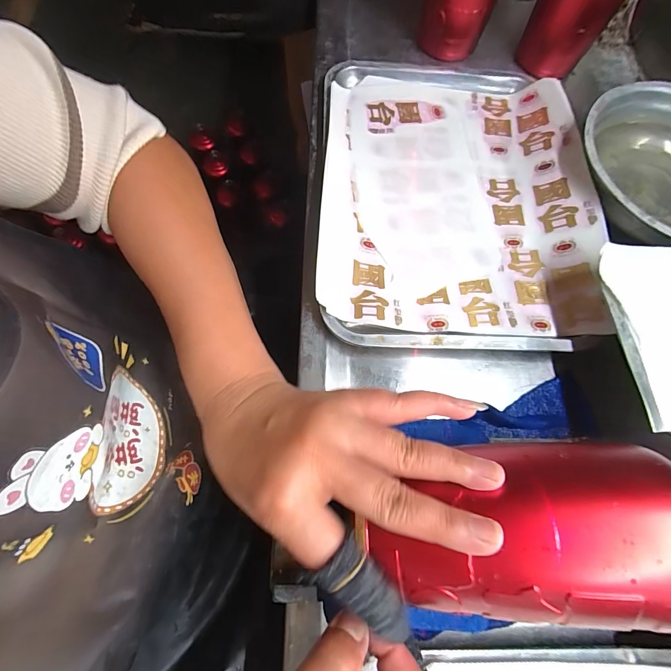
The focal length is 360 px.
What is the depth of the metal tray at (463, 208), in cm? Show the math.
Endpoints: (318, 223), (606, 223)
Physical size ~ 29.1 cm
Size in pixels = 606 - 318 = 288 px
Depth = focal length * physical size / size in pixels = 360 * 29.1 / 288 = 36.4 cm
